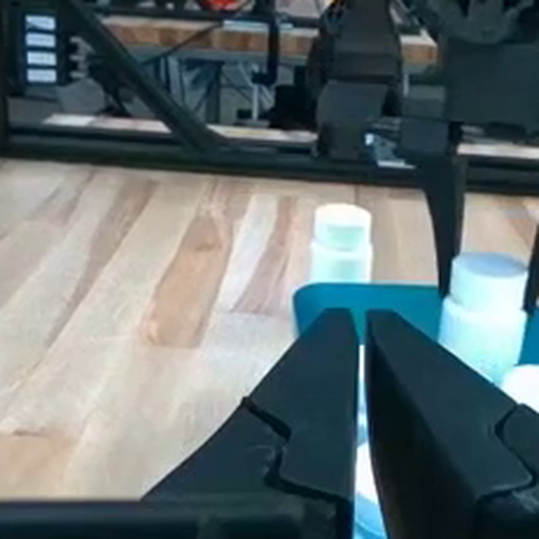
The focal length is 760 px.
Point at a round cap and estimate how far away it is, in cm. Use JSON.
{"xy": [486, 285], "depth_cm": 34.7}
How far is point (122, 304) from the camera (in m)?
0.501
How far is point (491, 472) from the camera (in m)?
0.062
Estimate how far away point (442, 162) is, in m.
0.350
